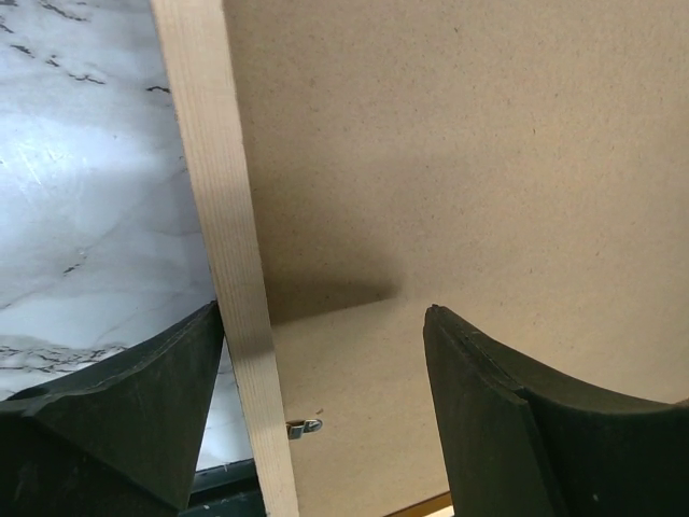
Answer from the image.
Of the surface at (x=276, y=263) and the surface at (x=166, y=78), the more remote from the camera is the surface at (x=276, y=263).
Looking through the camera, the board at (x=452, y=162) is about 15.1 cm away.
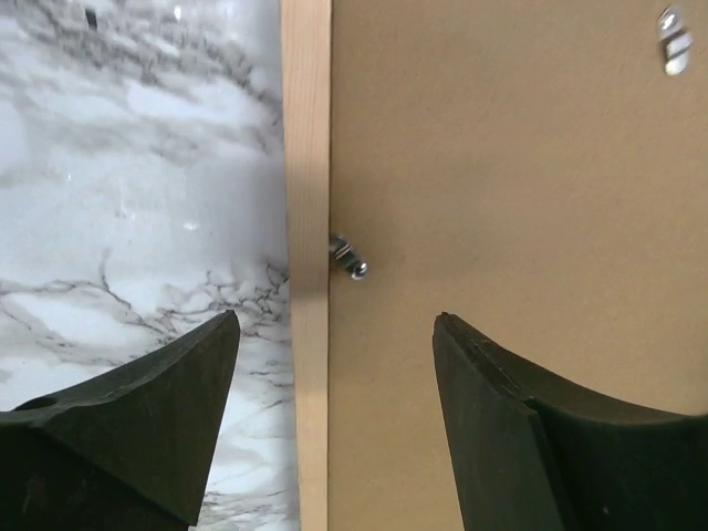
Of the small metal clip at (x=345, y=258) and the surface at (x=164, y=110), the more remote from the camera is the small metal clip at (x=345, y=258).
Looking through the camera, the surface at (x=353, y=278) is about 18.1 cm away.
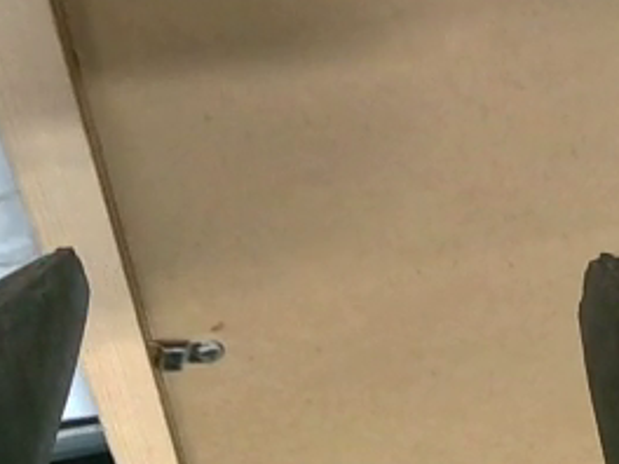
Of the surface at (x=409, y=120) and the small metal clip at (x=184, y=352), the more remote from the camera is the small metal clip at (x=184, y=352).
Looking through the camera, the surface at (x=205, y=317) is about 22.3 cm away.
